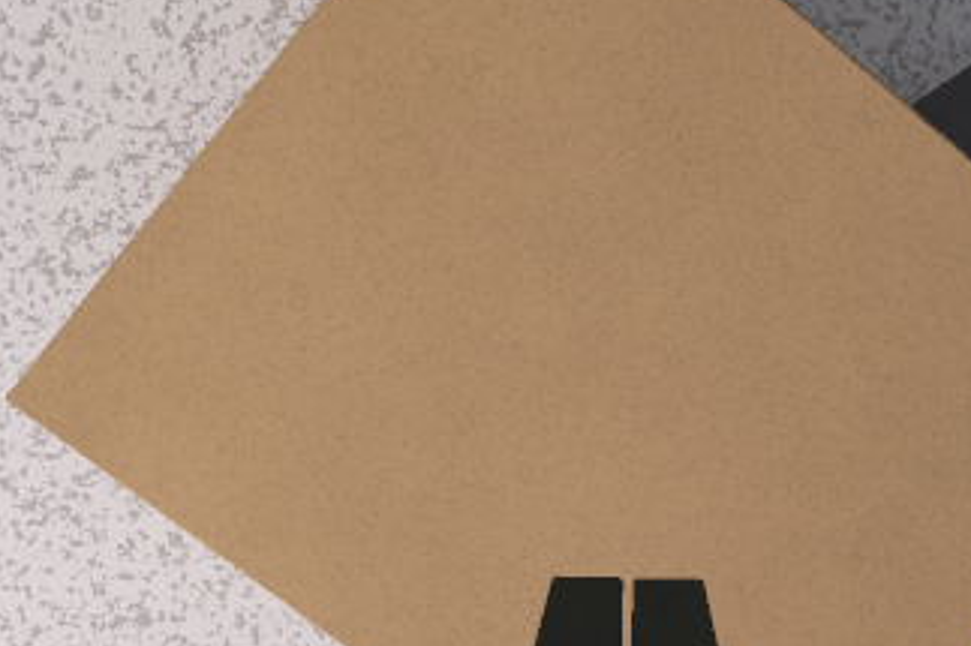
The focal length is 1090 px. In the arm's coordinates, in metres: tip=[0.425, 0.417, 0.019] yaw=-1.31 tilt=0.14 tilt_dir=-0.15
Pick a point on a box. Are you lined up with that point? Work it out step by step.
Box: pixel (608, 326)
Going straight down, the gripper lands at: (602, 375)
Gap right in the image ≈ 0.002 m
Gap up in the image ≈ 0.011 m
Image right, in the arm's axes = (cos(yaw), sin(yaw)) = (cos(-1.31), sin(-1.31)) = (0.258, -0.966)
Image up, in the arm's axes = (-sin(yaw), cos(yaw)) = (0.966, 0.258)
Move = gap right · image right + gap up · image up = 0.002 · (0.258, -0.966) + 0.011 · (0.966, 0.258) = (0.011, 0.001) m
Target = tip + move = (0.425, 0.417) + (0.011, 0.001) = (0.436, 0.418) m
Length of the move = √(0.011² + 0.001²) = 0.011 m
Lined up (within 0.02 m)? 0.011 < 0.02, so yes
